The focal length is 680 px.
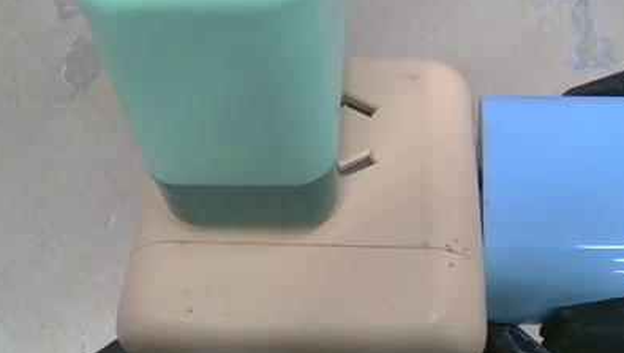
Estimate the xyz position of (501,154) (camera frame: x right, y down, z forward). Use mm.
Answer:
(34, -4, 118)

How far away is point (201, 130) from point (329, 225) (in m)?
0.029

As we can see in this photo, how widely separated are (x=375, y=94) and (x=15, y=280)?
19.1cm

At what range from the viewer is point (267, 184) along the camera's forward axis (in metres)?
0.093

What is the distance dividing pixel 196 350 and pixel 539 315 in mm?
58

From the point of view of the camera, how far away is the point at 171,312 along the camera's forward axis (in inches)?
3.88

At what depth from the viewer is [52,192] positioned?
265 mm

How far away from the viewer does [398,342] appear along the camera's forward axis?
0.096 meters

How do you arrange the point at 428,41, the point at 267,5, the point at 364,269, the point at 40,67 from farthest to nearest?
the point at 428,41
the point at 40,67
the point at 364,269
the point at 267,5

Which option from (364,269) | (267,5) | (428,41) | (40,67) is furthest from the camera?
(428,41)

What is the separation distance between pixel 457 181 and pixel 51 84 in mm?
205

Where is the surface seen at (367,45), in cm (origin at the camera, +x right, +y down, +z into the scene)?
(2.6, -5.9, 30.9)

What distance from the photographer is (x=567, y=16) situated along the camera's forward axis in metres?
0.344

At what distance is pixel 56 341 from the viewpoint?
0.849 feet

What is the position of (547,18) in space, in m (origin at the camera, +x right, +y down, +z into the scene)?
(0.121, -0.081, 0.341)

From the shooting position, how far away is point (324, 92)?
0.084 metres

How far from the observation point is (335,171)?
9.7 cm

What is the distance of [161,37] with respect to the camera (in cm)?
7.3

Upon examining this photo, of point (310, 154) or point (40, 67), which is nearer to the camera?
point (310, 154)

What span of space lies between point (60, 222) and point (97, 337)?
46mm

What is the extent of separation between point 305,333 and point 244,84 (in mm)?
38

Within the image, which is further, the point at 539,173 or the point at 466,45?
the point at 466,45

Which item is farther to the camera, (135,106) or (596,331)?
(596,331)
